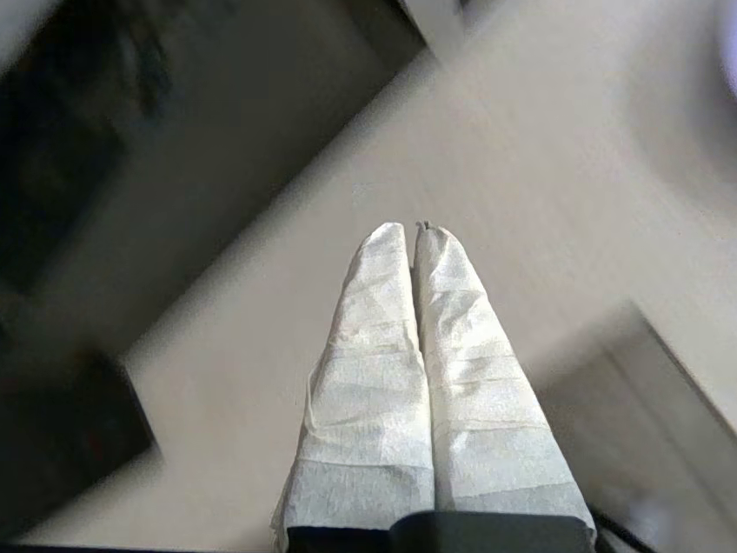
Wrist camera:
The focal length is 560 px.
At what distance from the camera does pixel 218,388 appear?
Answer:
Depth: 45.9 centimetres.
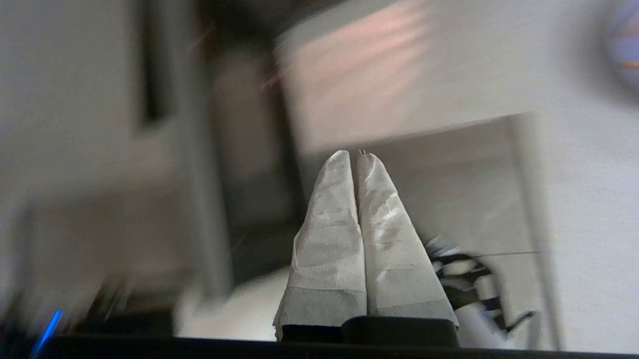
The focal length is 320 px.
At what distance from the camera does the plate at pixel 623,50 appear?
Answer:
Depth: 39.9 centimetres.
